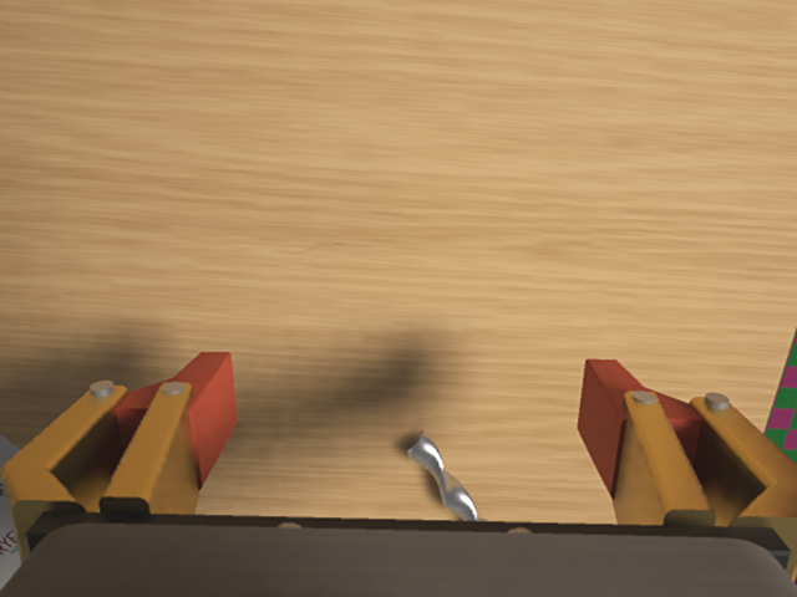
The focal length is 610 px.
end-effector offset to the drill bit (m; use signs: + is right and down and forward):
0.015, 0.068, 0.056
left or right from the jaws to the point at [477, 506]:
right
pre-approach gripper alignment for the point at [734, 23] (m; positive means right and down):
0.099, -0.091
distance, fingertips to the point at [569, 225] (m):
0.090
